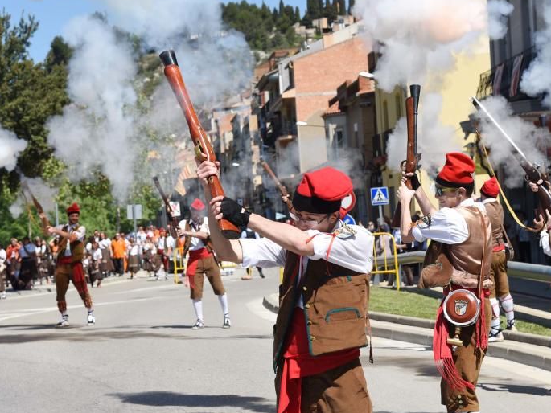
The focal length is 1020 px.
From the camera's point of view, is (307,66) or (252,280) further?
(307,66)

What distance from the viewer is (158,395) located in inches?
376

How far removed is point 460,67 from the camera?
115 feet

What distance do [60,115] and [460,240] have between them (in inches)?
1145

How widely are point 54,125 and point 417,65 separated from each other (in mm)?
16933

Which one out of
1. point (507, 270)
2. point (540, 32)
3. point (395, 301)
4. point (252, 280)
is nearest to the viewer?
point (507, 270)

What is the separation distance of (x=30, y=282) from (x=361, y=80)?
995 inches

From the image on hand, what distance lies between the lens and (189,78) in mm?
28981

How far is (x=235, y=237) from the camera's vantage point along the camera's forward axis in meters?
4.98

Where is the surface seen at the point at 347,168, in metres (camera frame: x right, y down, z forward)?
(4.02, -2.15, 57.10)

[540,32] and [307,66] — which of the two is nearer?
[540,32]

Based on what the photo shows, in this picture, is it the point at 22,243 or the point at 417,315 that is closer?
the point at 417,315

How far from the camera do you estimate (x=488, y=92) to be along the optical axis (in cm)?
2834

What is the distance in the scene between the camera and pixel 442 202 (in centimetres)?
634

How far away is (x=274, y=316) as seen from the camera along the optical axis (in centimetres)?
1799

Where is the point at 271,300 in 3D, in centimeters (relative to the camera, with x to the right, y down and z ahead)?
(-8, 186, 2024)

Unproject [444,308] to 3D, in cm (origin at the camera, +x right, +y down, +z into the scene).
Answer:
(102, 61, 610)

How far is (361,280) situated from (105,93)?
2577 cm

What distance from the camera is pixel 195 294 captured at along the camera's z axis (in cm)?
1587

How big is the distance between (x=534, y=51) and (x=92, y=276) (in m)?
17.5

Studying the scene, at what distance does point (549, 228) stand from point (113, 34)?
792 inches

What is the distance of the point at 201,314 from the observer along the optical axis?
52.3 feet

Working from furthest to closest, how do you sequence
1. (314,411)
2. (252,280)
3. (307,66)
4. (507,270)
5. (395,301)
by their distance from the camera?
(307,66), (252,280), (395,301), (507,270), (314,411)
